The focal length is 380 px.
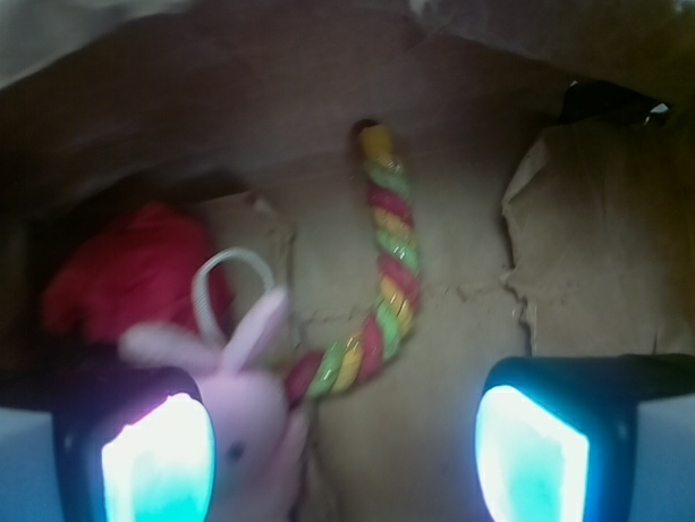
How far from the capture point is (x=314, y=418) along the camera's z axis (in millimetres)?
156

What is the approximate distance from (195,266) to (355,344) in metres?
0.08

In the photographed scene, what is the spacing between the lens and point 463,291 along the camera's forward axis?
17.5 centimetres

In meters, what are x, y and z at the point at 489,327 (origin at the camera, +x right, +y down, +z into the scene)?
(0.064, 0.030, 0.170)

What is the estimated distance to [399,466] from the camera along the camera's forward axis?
154 mm

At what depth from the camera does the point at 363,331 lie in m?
0.16

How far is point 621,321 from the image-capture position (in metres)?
0.17

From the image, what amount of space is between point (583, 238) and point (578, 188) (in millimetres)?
24

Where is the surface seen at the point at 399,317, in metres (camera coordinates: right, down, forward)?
(0.022, 0.024, 0.160)

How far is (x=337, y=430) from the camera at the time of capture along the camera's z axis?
0.510ft

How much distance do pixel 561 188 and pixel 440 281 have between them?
0.246 ft

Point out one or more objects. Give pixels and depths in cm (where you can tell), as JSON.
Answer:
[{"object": "pink plush bunny", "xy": [253, 422]}, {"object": "bunched red cloth", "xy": [129, 268], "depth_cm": 14.7}, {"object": "crumpled brown paper bag", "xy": [576, 244], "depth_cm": 18.0}]

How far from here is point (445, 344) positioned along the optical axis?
0.549 feet

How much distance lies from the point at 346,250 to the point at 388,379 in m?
0.06

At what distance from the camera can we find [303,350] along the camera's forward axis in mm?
163
